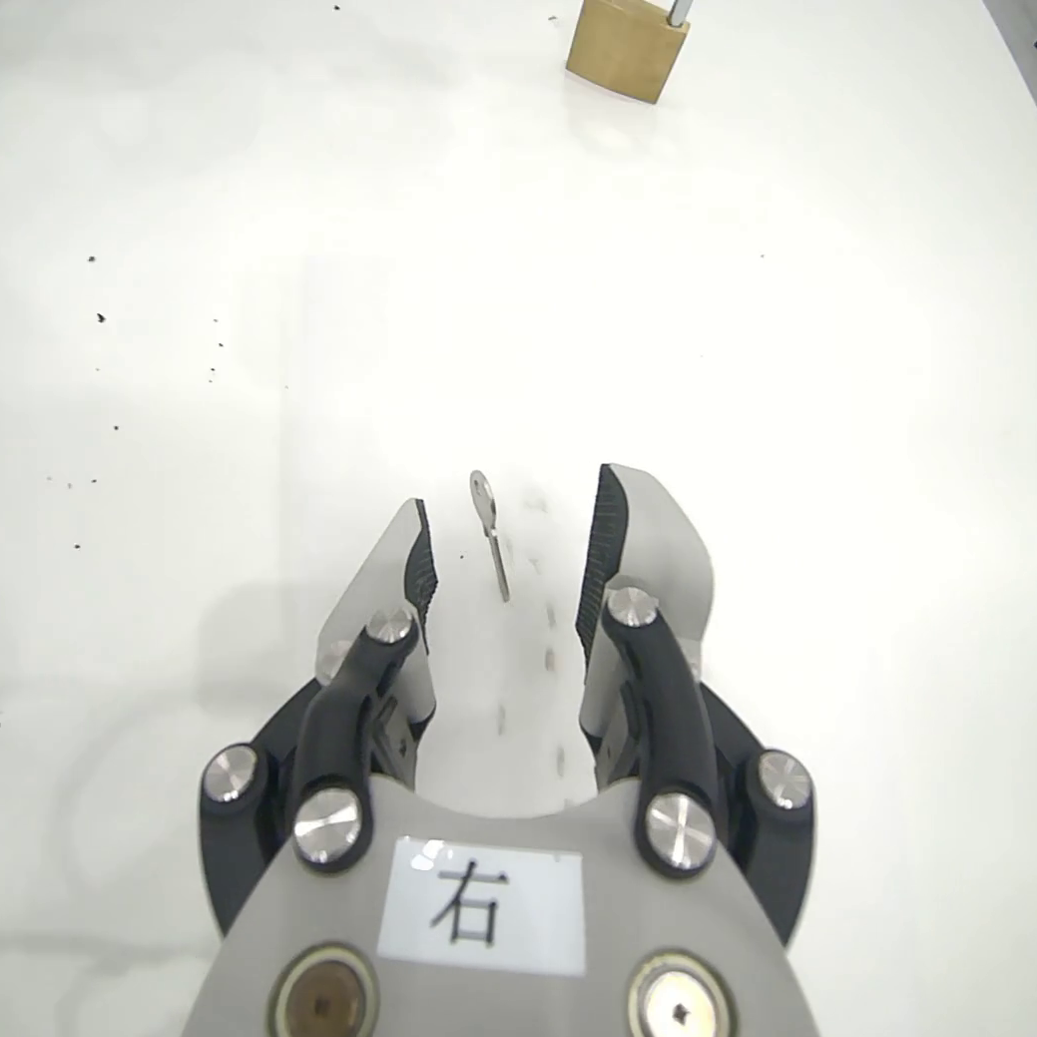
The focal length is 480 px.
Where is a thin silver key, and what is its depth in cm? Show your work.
Position in the image: (488, 533)
Endpoints: (475, 470), (510, 595)
Size in pixels = √((510 - 475)² + (595 - 470)²) = 130 px
Actual size ≈ 4.1 cm
Distance = focal length × actual size / size in pixels = 480 × 4.1 / 130 = 15.1 cm
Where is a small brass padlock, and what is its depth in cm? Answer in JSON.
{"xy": [626, 48], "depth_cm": 18.8}
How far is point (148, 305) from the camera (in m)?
0.161
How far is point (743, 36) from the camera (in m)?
0.211
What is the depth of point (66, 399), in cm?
15.2
